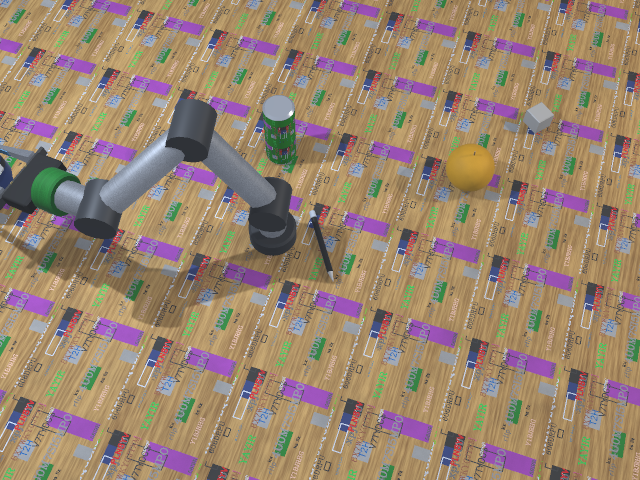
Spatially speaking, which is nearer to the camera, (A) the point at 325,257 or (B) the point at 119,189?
(B) the point at 119,189

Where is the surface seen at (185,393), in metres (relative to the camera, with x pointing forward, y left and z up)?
(1.221, 0.203, -0.232)

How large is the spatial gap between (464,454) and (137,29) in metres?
0.999

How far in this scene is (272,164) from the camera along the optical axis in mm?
1422

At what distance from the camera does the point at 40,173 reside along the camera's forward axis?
117.6cm

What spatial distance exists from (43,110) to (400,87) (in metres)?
0.659

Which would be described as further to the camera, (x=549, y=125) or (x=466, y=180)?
(x=549, y=125)

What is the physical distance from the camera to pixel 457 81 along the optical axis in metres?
1.515

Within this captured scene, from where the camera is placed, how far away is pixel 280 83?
1510 mm

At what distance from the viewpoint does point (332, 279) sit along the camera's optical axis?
130.8cm

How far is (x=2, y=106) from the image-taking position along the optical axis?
4.853 feet

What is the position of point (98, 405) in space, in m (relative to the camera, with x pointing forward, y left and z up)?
(1.211, 0.332, -0.248)

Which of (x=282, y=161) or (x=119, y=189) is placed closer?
(x=119, y=189)

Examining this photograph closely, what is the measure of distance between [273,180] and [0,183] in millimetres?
434

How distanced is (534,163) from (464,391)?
0.447 meters

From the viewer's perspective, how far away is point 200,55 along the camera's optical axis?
154.1 cm

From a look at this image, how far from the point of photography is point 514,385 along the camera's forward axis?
4.038 feet
